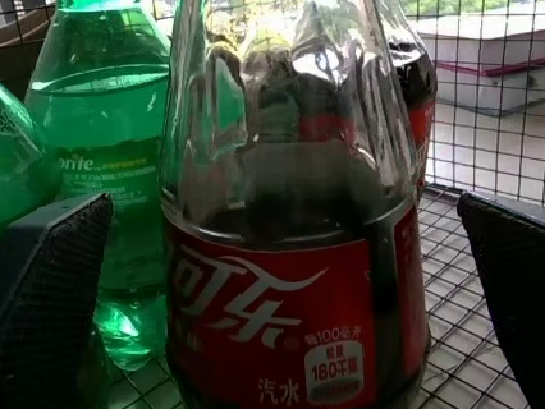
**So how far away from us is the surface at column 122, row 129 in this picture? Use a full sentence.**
Seen from the camera, the surface at column 122, row 129 lies at a depth of 14.8 centimetres.

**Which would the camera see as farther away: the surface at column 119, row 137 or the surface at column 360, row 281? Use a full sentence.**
Measured from the camera, the farther of the surface at column 119, row 137 and the surface at column 360, row 281 is the surface at column 119, row 137.

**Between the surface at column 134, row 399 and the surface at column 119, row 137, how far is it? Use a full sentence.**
The vector from the surface at column 119, row 137 to the surface at column 134, row 399 has a length of 10.0 centimetres.

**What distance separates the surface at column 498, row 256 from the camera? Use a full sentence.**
Judging by eye, the surface at column 498, row 256 is 8.9 centimetres from the camera.

